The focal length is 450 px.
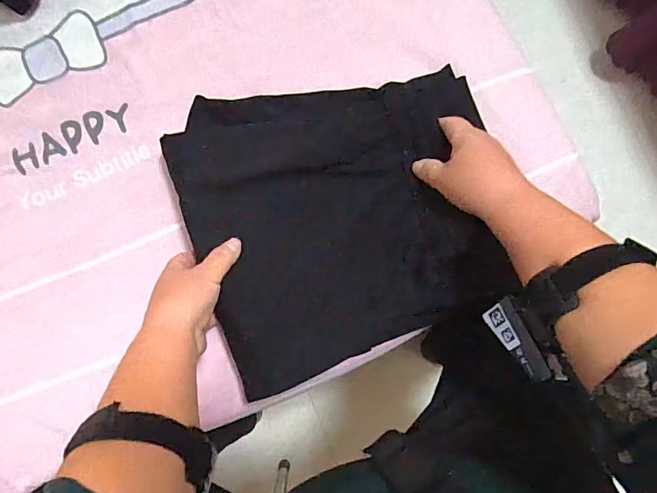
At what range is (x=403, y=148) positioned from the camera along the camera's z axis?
441mm

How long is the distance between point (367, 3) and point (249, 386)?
1.394ft

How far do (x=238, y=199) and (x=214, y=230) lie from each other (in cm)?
3.9

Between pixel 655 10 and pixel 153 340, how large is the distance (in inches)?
38.78

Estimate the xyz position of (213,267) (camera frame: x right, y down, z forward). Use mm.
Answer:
(-100, 19, 396)

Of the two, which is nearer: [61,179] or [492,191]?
[492,191]

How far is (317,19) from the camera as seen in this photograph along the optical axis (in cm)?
51.3

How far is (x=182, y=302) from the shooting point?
14.06 inches

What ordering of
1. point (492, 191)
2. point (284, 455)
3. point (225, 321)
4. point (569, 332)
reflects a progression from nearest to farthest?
point (569, 332) < point (492, 191) < point (225, 321) < point (284, 455)

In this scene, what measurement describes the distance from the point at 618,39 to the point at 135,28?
0.894 m

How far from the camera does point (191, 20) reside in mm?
512

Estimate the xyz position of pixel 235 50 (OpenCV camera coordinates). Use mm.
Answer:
(-105, -222, 514)

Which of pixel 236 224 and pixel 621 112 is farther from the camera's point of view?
pixel 621 112

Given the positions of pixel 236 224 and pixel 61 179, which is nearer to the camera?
pixel 236 224

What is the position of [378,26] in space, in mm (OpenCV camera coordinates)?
(55, -239, 496)

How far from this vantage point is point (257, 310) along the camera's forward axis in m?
0.454

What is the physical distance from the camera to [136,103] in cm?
50.4

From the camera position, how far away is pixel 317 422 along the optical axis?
2.888 feet

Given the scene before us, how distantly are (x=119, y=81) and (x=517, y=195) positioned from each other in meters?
0.438

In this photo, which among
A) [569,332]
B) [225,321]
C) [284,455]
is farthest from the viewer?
[284,455]

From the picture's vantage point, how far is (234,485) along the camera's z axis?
0.854 meters

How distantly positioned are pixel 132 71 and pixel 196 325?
1.046ft

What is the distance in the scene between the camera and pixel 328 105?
462mm
